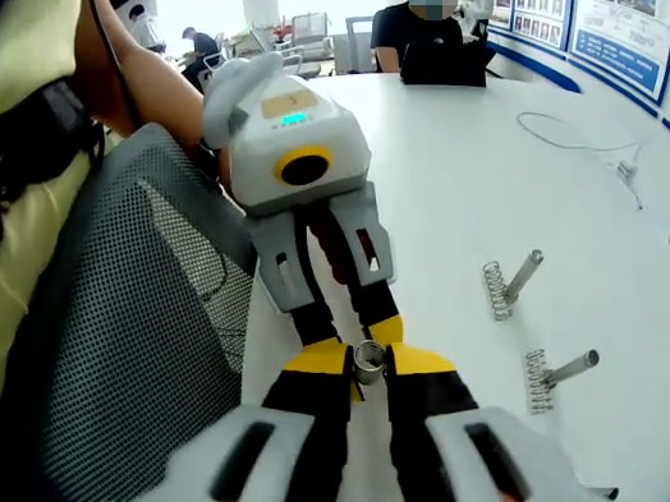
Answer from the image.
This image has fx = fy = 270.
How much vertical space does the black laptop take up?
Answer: roughly 98 millimeters
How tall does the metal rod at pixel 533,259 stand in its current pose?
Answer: roughly 58 millimeters
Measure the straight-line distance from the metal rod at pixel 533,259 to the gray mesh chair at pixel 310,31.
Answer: roughly 3473 millimeters
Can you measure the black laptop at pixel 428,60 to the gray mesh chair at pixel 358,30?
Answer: roughly 861 millimeters
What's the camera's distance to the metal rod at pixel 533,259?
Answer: roughly 164 millimeters
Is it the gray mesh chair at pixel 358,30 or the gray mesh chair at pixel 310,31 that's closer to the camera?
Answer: the gray mesh chair at pixel 358,30
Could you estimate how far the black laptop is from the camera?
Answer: roughly 548 millimeters
